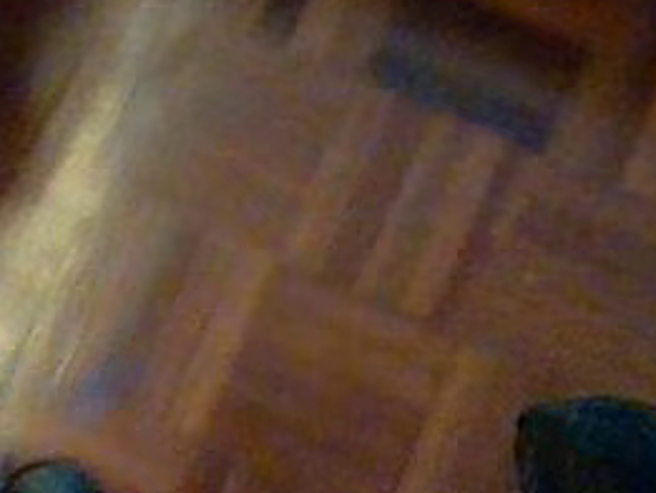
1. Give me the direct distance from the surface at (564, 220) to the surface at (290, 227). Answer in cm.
17.4 centimeters
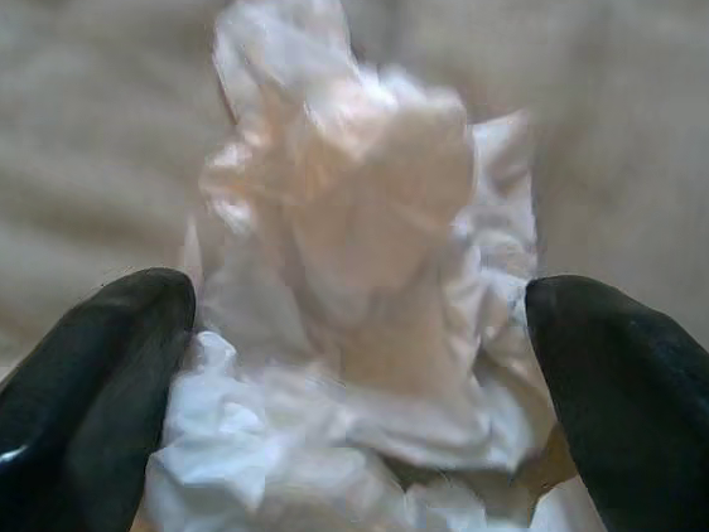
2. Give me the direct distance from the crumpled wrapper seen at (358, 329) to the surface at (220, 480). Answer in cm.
3.5 centimeters
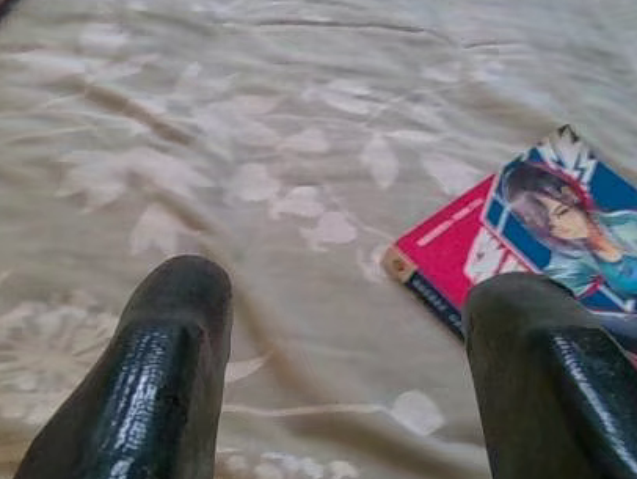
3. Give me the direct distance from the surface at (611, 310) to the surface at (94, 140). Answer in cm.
25.9 centimeters
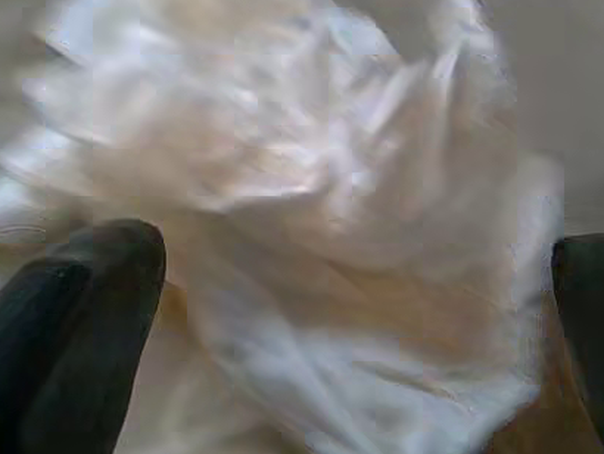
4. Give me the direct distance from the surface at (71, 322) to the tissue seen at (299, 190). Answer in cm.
5.5 centimeters
